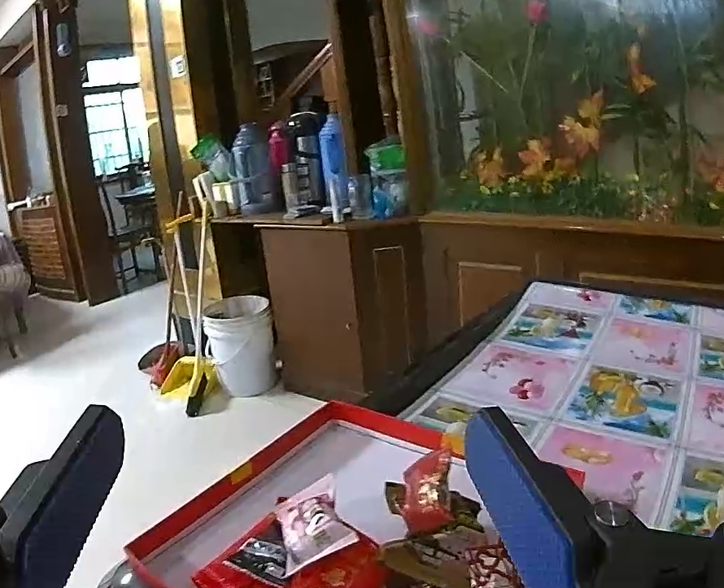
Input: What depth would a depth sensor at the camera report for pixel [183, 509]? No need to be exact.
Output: 1 foot.
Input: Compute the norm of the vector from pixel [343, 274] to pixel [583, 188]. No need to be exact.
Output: 3 feet.
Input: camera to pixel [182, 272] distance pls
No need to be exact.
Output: 7 feet.
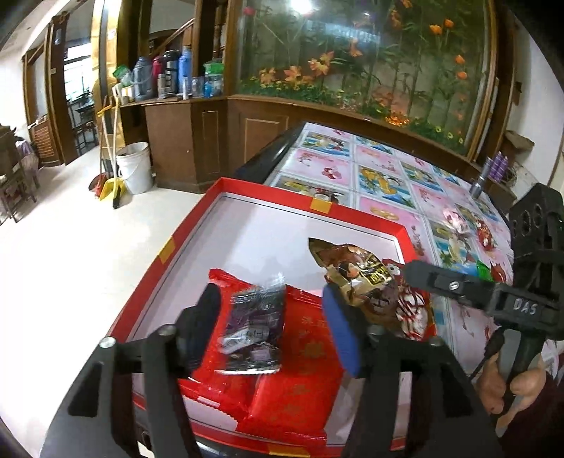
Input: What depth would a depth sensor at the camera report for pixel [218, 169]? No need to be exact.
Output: 5 feet.
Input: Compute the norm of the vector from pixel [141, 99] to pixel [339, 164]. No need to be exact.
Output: 5 feet.
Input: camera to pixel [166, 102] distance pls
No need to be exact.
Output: 4 feet.
